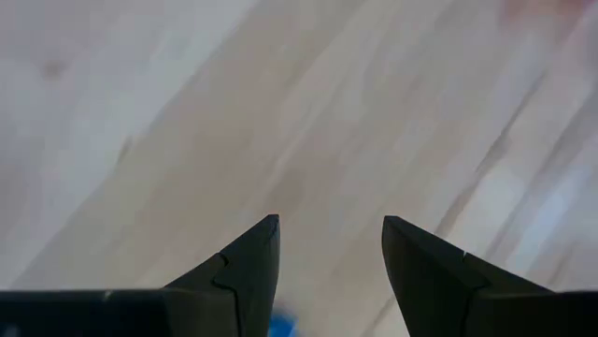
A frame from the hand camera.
point (478, 23) / point (433, 170) distance (mm):
111
point (478, 57) camera depth (mm):
216
point (557, 160) z-depth (mm):
242
